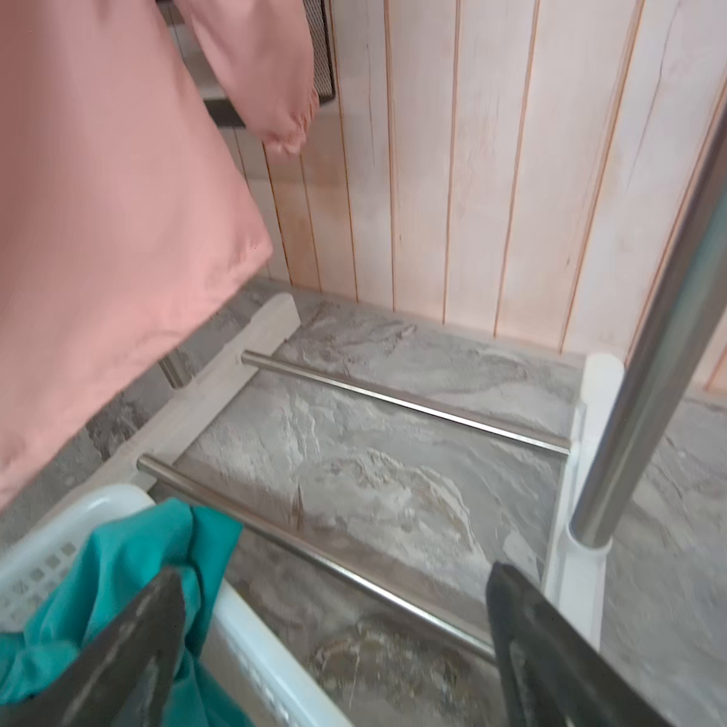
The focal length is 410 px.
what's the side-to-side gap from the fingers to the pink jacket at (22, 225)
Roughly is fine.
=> It comes to 0.18 m left.
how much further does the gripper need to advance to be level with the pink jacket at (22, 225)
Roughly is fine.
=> I'd say 0.17 m.
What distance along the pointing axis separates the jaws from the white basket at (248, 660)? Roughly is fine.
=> Still 0.05 m.
